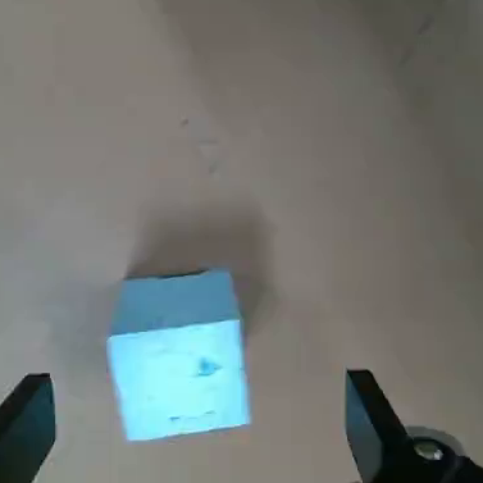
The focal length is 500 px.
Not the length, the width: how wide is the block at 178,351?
Maybe 63 millimetres.
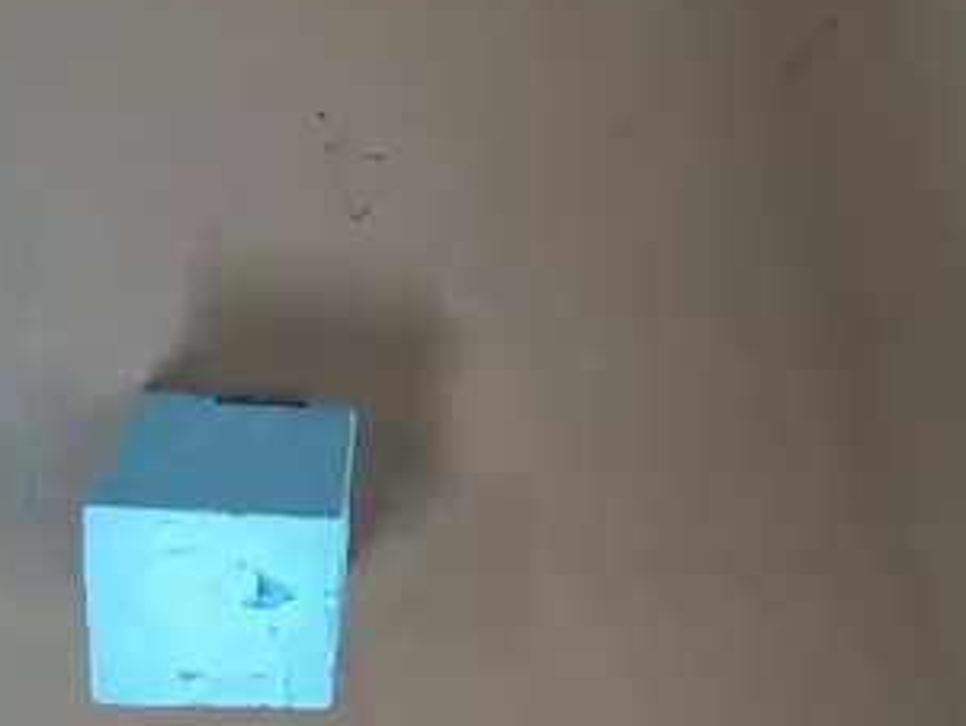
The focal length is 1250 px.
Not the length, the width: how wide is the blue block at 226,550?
Maybe 64 millimetres.
